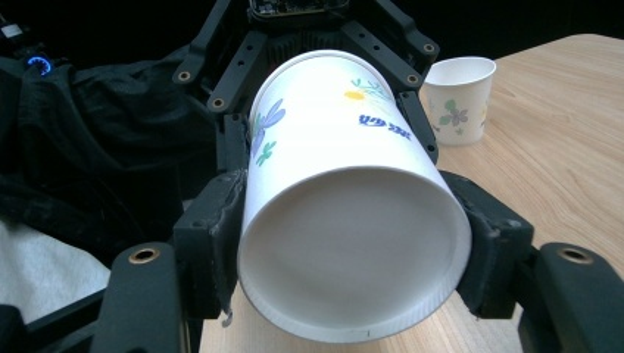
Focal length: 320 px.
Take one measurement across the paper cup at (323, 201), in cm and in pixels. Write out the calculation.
True span ≈ 8.8 cm
Edges: (258, 93), (401, 329)
Span in pixels = √((401 − 258)² + (329 − 93)²) = 276 px
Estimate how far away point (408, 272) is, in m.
0.075
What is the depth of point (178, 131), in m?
0.304
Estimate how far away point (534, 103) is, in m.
0.391
